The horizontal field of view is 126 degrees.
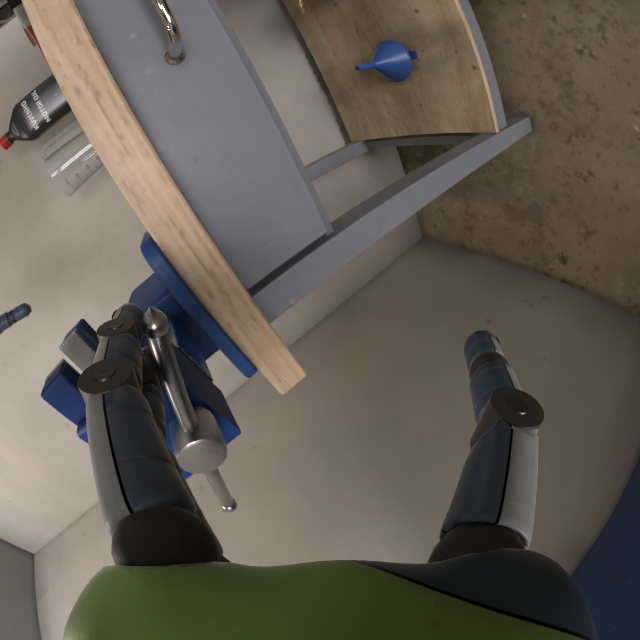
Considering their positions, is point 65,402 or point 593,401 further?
point 593,401

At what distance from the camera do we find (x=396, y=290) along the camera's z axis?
106.8cm

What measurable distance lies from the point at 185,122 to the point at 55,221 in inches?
25.88

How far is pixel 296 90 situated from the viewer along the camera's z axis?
2.335ft

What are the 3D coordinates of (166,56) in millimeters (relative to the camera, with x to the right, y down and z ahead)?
(-139, -239, 159)

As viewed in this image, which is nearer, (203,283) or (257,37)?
(203,283)

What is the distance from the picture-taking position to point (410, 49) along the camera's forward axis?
42.7 cm

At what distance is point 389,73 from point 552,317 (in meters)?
0.806

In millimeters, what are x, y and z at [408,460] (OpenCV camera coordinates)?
(211, 334, 615)

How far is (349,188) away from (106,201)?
30.88 inches

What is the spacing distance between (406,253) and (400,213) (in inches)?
34.75

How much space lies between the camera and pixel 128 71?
0.493 feet

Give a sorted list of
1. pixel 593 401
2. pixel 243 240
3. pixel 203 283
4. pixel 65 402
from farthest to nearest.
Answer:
pixel 593 401 > pixel 243 240 > pixel 203 283 > pixel 65 402

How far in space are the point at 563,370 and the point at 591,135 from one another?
614mm

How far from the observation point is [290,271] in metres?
0.329

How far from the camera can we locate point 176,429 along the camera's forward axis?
0.136 metres

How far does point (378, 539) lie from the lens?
0.502m

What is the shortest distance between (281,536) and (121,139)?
79.8 cm

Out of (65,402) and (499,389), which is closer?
(499,389)

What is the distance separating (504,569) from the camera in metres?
0.025

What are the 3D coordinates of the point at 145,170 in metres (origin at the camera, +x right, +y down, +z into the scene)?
(-0.126, -0.108, 0.164)

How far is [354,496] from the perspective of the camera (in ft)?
1.972

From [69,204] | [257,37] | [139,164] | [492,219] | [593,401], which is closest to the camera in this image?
[139,164]
